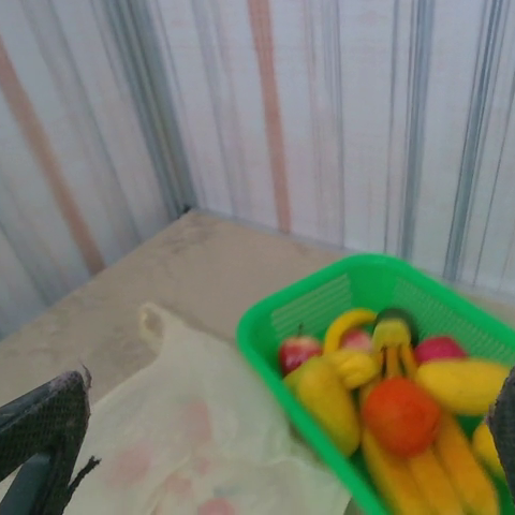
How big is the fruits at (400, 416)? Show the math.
Real span ≈ 6.9 cm
Opposite edges: (378, 439), (426, 391)
Apparent span = √((426 - 378)² + (439 - 391)²) = 68 px
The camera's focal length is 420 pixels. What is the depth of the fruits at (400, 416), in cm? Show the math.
Distance = focal length × real span / apparent span = 420 × 6.9 / 68 = 42.6 cm
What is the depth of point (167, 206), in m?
1.03
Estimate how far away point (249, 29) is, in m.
0.70
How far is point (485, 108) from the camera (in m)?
0.56
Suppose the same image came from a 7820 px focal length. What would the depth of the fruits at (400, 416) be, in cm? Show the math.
Distance = focal length × real span / apparent span = 7820 × 6.9 / 68 = 793.5 cm
